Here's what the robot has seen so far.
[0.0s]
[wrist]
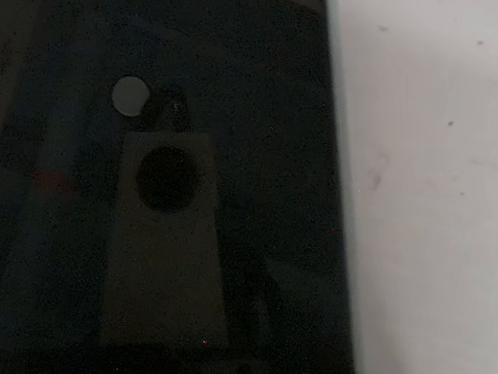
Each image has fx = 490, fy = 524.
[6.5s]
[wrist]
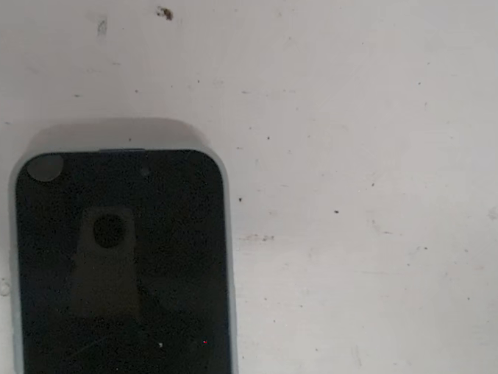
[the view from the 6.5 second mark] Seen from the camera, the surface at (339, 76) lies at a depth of 20.7 cm.
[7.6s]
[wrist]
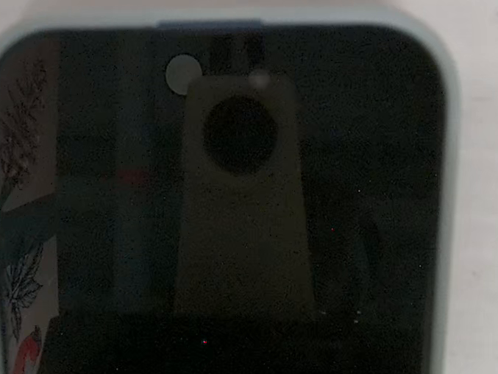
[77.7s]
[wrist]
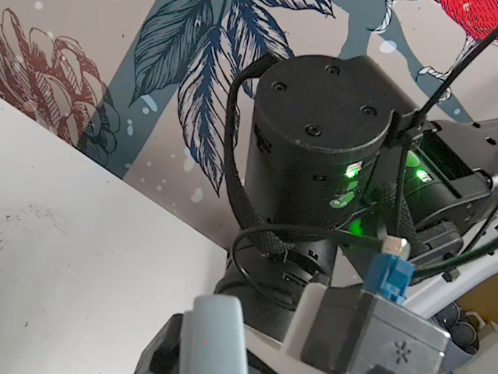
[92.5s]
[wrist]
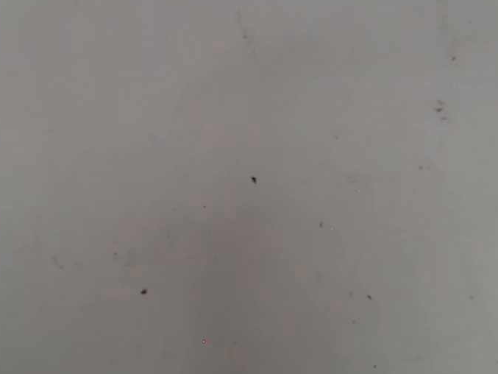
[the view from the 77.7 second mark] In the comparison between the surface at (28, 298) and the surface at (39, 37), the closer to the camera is the surface at (28, 298).
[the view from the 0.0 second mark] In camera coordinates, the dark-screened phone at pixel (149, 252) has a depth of 8.7 cm.
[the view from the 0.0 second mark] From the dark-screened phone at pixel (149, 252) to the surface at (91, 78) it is 3.0 cm.
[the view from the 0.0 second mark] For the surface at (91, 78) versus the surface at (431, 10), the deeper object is the surface at (431, 10).
